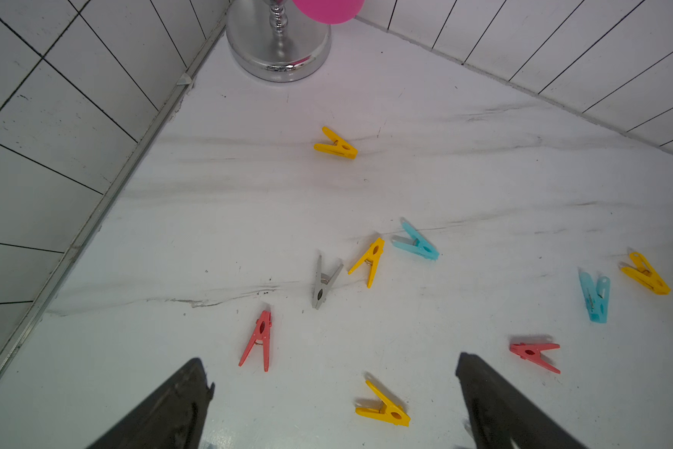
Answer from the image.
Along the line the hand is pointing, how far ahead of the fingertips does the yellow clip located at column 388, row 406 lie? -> approx. 0.094 meters
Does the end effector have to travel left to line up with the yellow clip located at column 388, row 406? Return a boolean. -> false
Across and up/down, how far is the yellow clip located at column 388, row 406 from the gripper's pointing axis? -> right by 0.066 meters, then down by 0.194 meters
